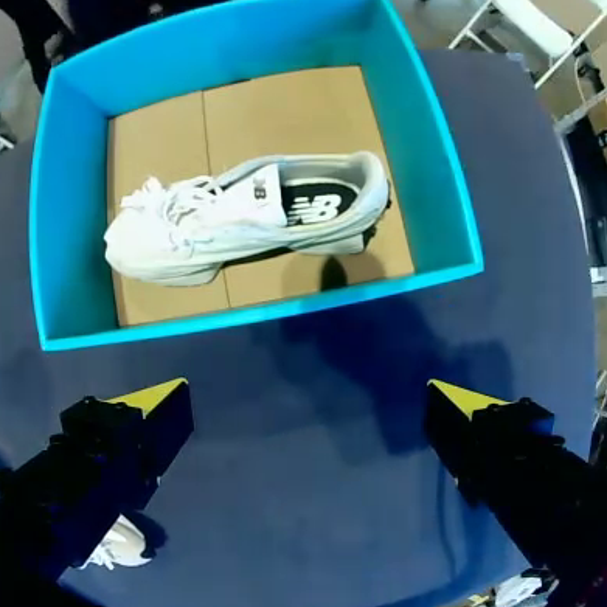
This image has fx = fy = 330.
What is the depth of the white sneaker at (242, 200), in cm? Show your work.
Actual size ≈ 7.5 cm
Edge pixels: (236, 168), (253, 255)
Apparent size = √((253 - 236)² + (255 - 168)²) = 89 px
Distance = focal length · actual size / apparent size = 330 · 7.5 / 89 = 27.8 cm
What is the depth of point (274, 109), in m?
0.37
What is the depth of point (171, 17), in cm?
23.5
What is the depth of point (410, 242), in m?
0.35
